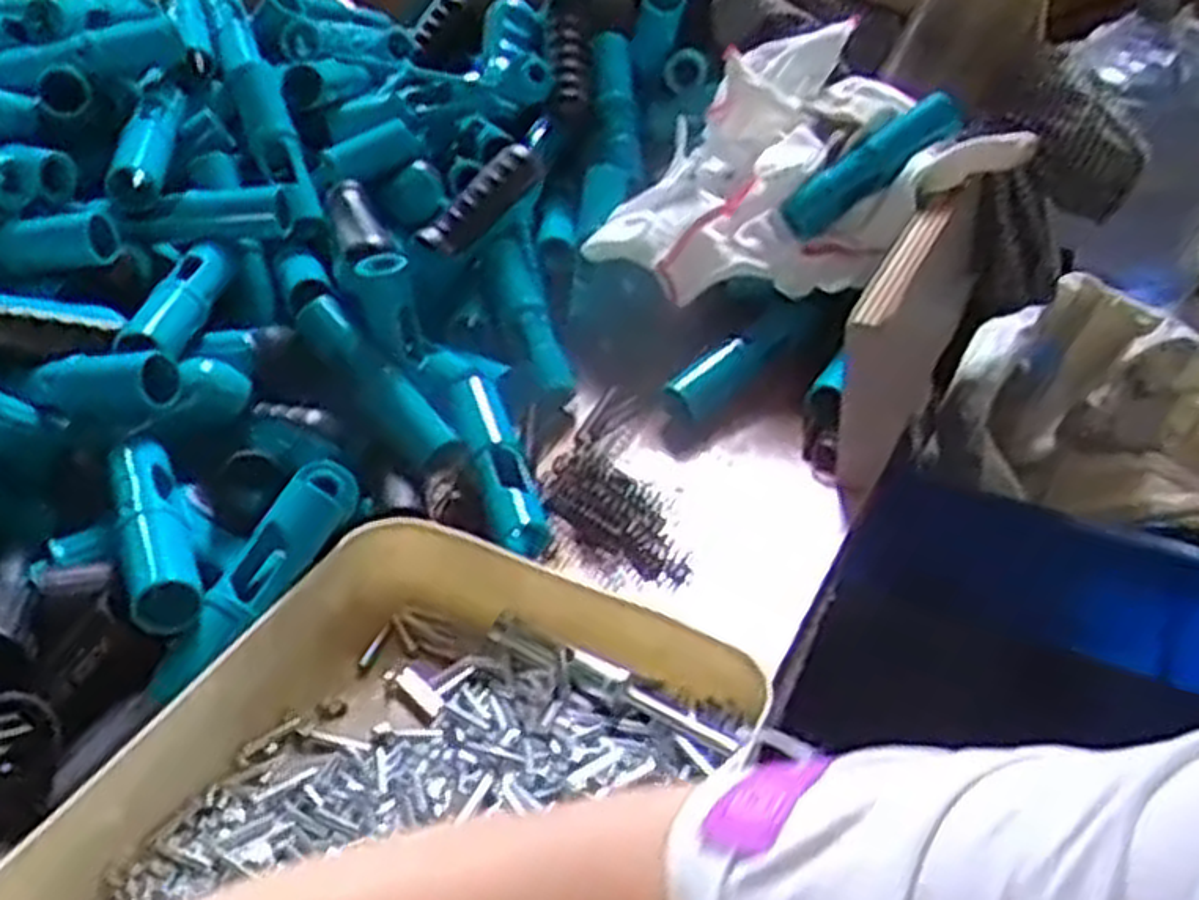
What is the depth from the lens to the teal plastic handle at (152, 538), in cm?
54.1
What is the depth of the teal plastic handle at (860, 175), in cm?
69.9
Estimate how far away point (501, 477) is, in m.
0.633
